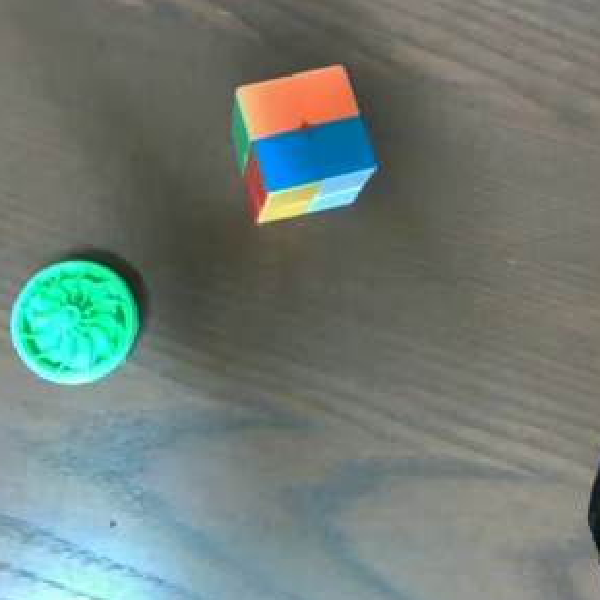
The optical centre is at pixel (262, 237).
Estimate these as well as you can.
**Question:** What is the position of the green round toy in millimetres, measured from the camera along the axes x right, y down, z forward?
**Answer:** (-78, 31, 280)

